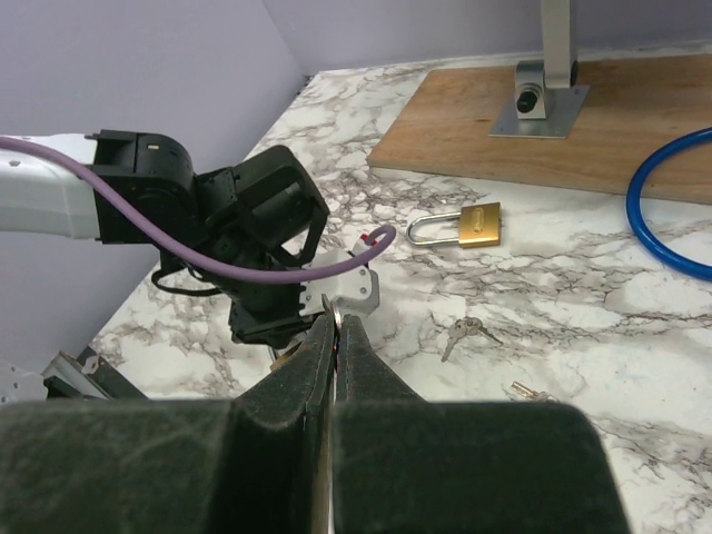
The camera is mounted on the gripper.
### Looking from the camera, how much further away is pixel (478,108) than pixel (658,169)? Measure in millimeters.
181

